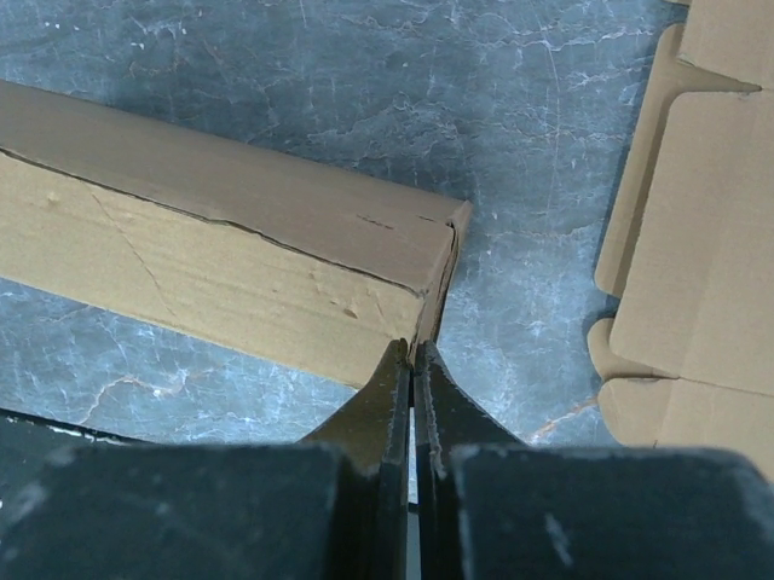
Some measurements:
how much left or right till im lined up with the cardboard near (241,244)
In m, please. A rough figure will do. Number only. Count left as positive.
0.05
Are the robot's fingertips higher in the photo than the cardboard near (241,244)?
no
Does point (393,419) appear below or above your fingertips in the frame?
below
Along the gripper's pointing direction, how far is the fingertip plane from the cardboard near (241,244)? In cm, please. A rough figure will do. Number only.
3
